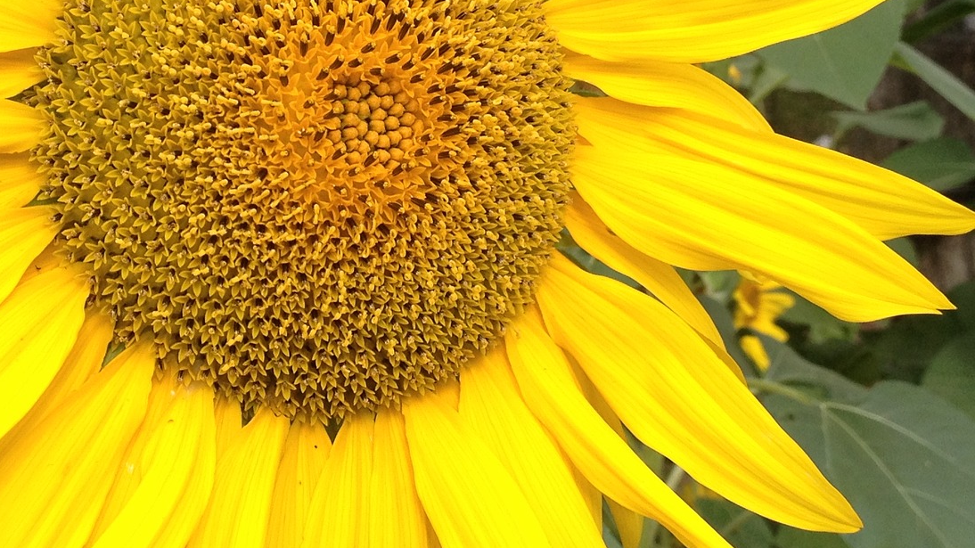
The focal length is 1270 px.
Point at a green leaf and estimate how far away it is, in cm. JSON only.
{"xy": [841, 55], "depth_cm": 32.5}
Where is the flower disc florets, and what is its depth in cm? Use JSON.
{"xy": [306, 134], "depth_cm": 25.7}
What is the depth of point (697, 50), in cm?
27.9
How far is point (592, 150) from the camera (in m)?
0.293
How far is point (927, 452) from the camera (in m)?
0.371
